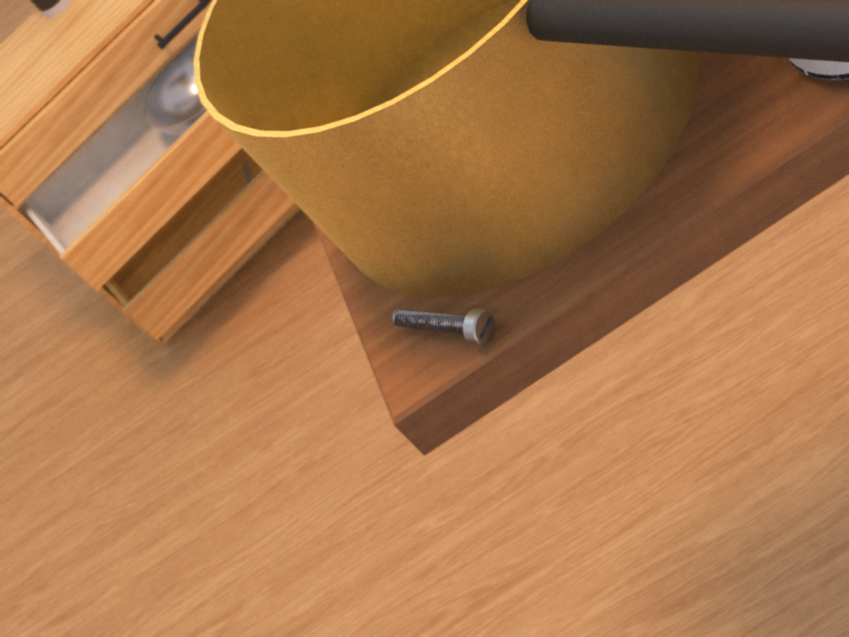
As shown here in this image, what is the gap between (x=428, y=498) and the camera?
1.905 meters

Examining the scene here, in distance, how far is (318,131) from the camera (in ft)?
1.894

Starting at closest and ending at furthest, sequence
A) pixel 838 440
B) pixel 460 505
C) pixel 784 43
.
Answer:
1. pixel 784 43
2. pixel 838 440
3. pixel 460 505

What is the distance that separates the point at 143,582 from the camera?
6.871 feet

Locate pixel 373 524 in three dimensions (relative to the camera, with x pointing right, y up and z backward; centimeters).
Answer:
(-6.6, -27.0, -192.8)

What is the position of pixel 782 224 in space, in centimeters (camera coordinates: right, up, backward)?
(45.4, 11.9, -186.4)

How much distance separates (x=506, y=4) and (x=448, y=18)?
0.031 metres

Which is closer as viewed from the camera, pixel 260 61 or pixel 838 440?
pixel 260 61

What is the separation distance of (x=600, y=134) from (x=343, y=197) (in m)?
0.109

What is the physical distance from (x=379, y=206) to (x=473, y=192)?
0.133 ft

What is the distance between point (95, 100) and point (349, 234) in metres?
1.599

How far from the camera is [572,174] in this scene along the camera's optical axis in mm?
607

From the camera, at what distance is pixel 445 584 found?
1806mm

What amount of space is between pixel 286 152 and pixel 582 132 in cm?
12.1

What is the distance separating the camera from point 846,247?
1.790 metres

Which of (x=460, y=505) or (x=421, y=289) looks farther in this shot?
(x=460, y=505)

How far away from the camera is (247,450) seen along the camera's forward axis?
84.42 inches

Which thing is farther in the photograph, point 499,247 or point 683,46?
point 499,247

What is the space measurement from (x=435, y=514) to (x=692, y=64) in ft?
4.221

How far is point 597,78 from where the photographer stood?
1.943 ft

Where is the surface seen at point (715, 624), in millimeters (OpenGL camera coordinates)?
(313, -329, -1582)

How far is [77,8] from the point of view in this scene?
2.242 metres

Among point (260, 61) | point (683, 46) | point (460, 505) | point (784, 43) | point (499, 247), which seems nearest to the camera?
point (784, 43)
